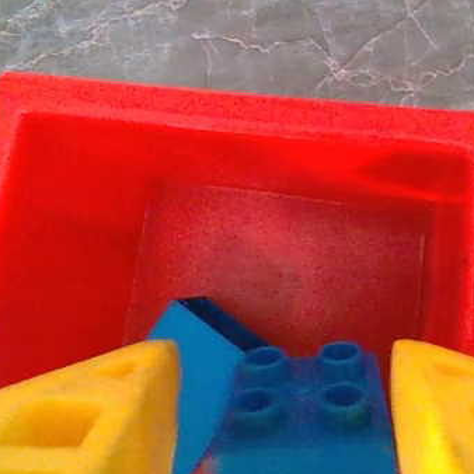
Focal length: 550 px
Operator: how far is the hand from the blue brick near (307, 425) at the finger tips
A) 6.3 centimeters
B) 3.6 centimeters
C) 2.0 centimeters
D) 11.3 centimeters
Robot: C
